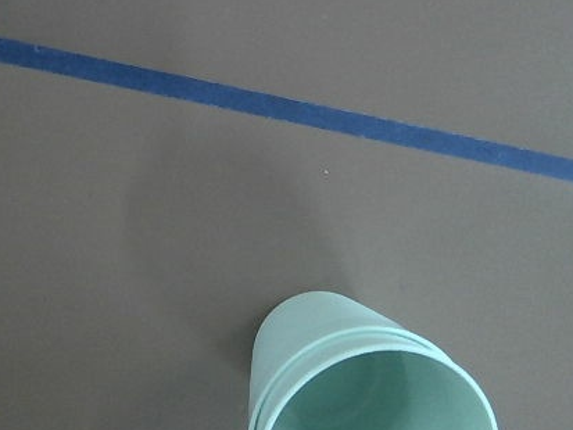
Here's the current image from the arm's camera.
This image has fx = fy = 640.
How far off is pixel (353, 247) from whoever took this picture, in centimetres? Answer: Roughly 30.1 cm.
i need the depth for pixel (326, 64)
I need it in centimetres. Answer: 29.0 cm from the camera.
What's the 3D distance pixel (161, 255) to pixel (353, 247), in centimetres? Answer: About 8.8 cm.
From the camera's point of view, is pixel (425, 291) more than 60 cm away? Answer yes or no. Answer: no
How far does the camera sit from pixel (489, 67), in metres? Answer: About 0.303 m from the camera.
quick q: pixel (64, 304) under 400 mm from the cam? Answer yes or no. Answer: yes
